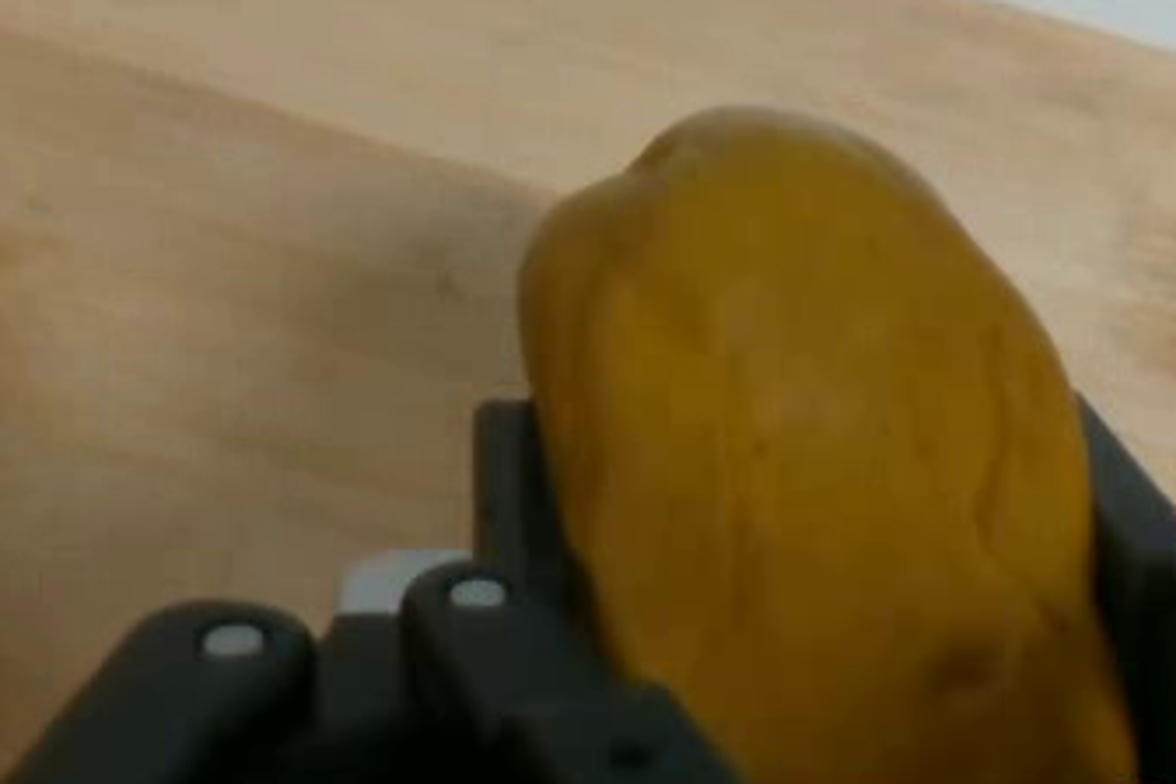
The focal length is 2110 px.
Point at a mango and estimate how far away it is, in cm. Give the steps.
Pixel: (827, 467)
Edge pixels: (565, 526), (1083, 441)
Size in pixels = √((1083 - 565)² + (526 - 441)²) = 525 px
Real size ≈ 4.1 cm
Depth = focal length × real size / size in pixels = 2110 × 4.1 / 525 = 16.5 cm
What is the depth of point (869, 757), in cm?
15.2
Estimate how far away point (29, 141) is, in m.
0.254
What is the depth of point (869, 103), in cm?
26.7
